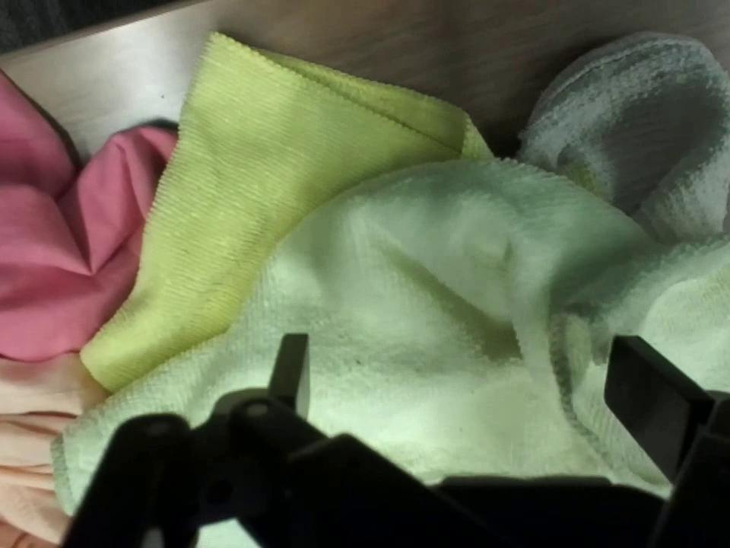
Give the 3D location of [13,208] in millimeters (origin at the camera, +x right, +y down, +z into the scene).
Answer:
(-123, -23, 192)

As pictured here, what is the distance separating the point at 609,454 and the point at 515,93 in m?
0.139

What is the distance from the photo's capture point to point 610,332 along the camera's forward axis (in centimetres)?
15.9

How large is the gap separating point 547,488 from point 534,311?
0.081 m

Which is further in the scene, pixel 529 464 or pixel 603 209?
pixel 529 464

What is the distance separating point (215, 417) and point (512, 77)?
6.89 inches

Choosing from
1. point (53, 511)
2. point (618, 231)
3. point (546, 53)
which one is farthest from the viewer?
point (53, 511)

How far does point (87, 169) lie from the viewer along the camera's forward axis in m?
0.214

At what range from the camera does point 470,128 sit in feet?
0.644

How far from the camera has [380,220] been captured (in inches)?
6.81

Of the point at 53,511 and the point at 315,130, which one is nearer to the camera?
the point at 315,130

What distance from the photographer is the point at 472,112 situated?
0.744 ft

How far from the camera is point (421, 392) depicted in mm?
190

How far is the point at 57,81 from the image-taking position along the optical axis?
0.213 m

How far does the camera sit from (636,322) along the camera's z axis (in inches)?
6.42

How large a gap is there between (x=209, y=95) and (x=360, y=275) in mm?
88

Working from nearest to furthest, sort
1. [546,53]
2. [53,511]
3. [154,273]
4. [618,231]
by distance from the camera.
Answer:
[618,231]
[154,273]
[546,53]
[53,511]

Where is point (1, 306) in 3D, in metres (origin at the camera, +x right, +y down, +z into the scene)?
(-0.129, 0.011, 0.196)

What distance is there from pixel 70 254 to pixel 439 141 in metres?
0.145

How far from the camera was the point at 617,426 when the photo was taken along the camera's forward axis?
0.570 ft

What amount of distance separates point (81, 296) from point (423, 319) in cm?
13.0

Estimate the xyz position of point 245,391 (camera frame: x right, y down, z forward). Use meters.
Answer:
(-0.036, 0.035, 0.165)
